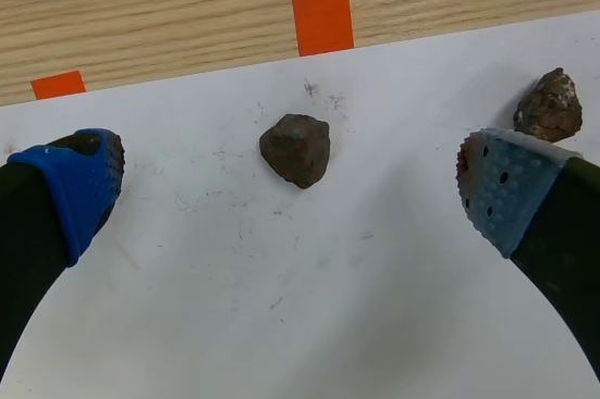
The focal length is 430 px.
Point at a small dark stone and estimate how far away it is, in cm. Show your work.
Pixel: (548, 114)
Endpoints: (530, 92), (576, 131)
Size in the image = sqrt((576 - 530)**2 + (131 - 92)**2) = 60 px
Real size ~ 1.9 cm
Depth = focal length * real size / size in the image = 430 * 1.9 / 60 = 13.6 cm
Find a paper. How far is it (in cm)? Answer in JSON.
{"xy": [231, 284], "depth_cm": 17.8}
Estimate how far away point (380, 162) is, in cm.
16.4
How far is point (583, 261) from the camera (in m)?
0.07
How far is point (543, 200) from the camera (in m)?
0.08
